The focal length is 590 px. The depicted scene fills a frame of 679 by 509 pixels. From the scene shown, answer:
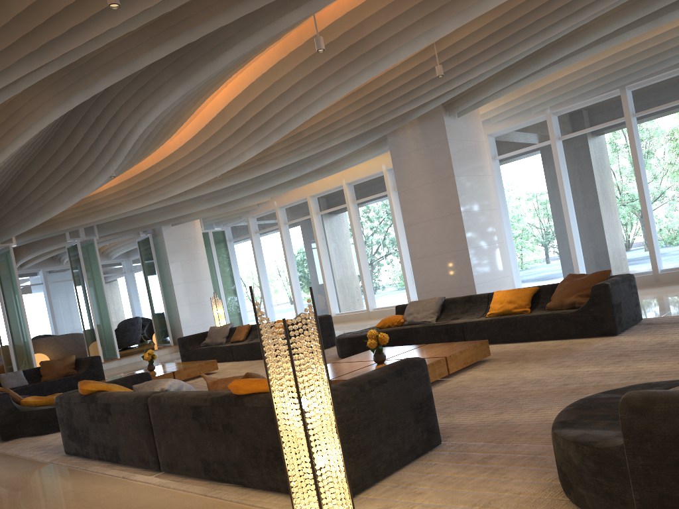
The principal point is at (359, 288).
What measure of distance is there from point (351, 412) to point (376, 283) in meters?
11.9

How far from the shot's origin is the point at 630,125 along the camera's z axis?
10.2m

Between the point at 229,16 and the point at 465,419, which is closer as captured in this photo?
the point at 465,419

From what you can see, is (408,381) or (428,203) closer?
(408,381)

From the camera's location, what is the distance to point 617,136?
1060 cm

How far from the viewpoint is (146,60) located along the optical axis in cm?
559

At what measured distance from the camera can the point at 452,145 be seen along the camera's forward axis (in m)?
9.96

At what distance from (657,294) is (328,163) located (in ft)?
23.3

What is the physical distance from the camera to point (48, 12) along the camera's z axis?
4.73m

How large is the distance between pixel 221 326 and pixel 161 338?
214 inches

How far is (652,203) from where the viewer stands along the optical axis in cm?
1037

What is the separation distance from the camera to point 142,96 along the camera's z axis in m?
6.93

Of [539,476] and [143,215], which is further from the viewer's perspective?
[143,215]

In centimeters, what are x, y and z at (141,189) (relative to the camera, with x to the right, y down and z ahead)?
(-455, -207, 1226)

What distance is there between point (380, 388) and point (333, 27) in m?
4.86

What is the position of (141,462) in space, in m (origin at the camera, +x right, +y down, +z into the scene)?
(-1.65, 1.31, 4.43)

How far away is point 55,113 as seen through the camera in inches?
258

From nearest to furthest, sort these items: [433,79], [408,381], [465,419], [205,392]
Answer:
[408,381] < [205,392] < [465,419] < [433,79]

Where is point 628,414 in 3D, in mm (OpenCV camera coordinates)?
(885, 416, 1939)

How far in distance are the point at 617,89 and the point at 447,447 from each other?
898 cm

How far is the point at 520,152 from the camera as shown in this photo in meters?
11.8

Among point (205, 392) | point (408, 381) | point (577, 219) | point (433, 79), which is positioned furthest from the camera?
point (577, 219)

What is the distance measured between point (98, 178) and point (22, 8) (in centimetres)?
563
